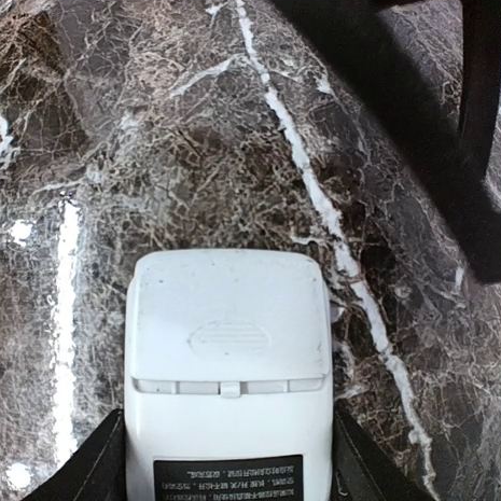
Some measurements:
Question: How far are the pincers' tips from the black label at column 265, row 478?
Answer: ~0.7 in

